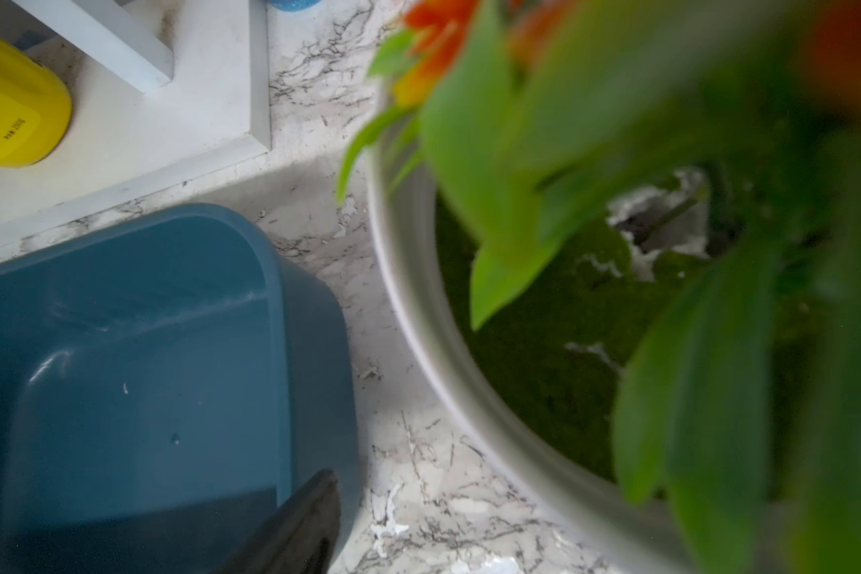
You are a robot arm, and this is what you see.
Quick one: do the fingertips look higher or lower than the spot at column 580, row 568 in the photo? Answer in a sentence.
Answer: In the photo, the fingertips appear higher than the spot at column 580, row 568.
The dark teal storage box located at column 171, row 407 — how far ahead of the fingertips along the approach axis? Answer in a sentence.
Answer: Projected onto the approach axis, the distance from the fingertips to the dark teal storage box located at column 171, row 407 comes to 83 millimetres.
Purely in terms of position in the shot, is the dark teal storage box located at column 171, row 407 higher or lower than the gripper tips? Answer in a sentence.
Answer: In the shot, the dark teal storage box located at column 171, row 407 appears higher than the gripper tips.
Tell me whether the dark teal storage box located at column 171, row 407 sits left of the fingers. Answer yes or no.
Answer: yes
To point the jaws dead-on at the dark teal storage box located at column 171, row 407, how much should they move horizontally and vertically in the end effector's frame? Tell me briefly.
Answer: You'd move 174 millimetres to the left and 50 millimetres down.
